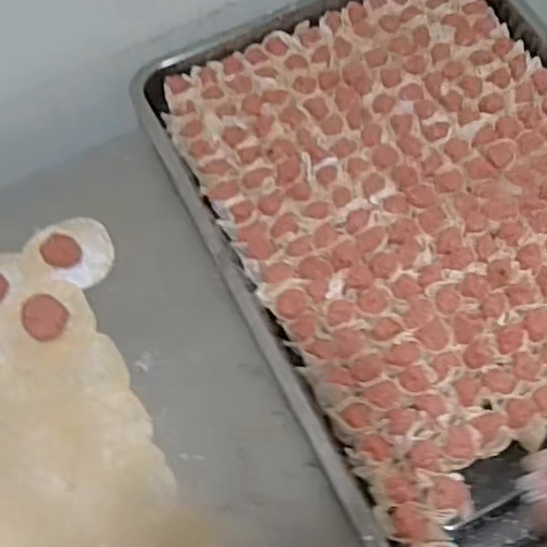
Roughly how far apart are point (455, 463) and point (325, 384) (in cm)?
12.1

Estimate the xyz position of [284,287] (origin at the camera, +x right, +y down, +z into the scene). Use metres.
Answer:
(0.010, 0.013, 0.618)

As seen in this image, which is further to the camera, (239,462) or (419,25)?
(419,25)

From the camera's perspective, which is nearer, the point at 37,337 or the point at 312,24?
the point at 37,337

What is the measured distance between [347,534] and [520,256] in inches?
10.81

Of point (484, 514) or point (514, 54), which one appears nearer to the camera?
point (484, 514)

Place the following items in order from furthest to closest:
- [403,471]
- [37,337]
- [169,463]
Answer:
1. [37,337]
2. [169,463]
3. [403,471]

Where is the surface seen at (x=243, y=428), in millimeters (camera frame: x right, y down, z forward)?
(-23, 126, 579)

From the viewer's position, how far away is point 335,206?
652 mm

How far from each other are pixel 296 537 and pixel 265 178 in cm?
32.0

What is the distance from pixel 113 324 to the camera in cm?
66.1

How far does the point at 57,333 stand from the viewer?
26.14 inches

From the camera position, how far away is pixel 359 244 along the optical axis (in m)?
0.629

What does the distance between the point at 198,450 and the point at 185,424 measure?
2.6 centimetres

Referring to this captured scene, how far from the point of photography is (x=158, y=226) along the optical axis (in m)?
0.692

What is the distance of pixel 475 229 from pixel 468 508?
24.4 cm

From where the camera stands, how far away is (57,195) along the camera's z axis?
29.89 inches

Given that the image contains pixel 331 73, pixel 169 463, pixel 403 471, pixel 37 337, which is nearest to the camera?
pixel 403 471

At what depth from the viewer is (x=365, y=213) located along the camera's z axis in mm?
644

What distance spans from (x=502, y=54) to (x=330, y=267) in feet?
0.946

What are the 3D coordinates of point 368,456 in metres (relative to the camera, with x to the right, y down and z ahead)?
(0.072, 0.139, 0.528)

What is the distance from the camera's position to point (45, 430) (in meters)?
0.618

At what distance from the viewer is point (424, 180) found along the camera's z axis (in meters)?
0.653
